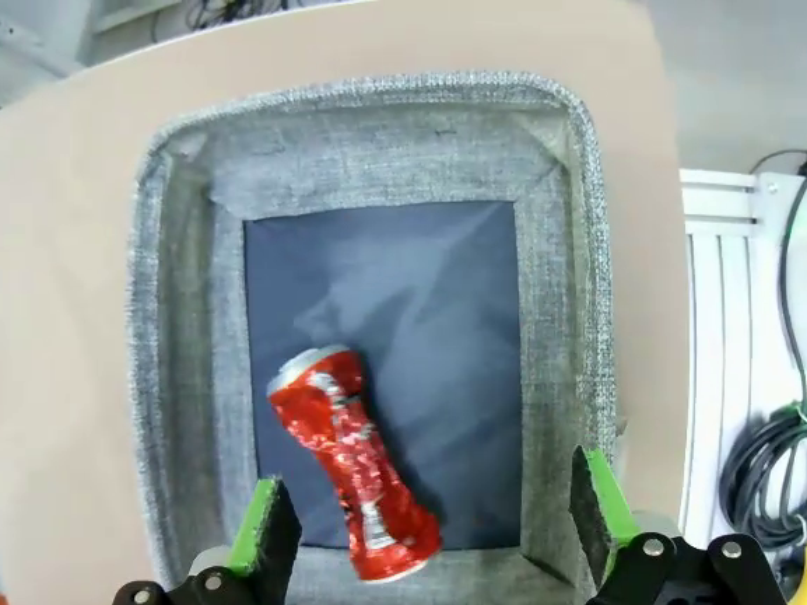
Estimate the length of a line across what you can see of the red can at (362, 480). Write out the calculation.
Real size ≈ 12.3 cm
Opposite edges: (302, 352), (406, 573)
Size in pixels = √((406 − 302)² + (573 − 352)²) = 244 px
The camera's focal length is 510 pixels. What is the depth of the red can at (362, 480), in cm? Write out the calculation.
Distance = focal length × real size ÷ size in pixels = 510 × 12.3 ÷ 244 = 25.7 cm
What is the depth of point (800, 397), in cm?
37.0
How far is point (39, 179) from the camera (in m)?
0.330
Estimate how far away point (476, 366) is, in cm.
27.8
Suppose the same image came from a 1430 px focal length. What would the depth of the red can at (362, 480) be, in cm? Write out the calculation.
Distance = focal length × real size ÷ size in pixels = 1430 × 12.3 ÷ 244 = 72.1 cm
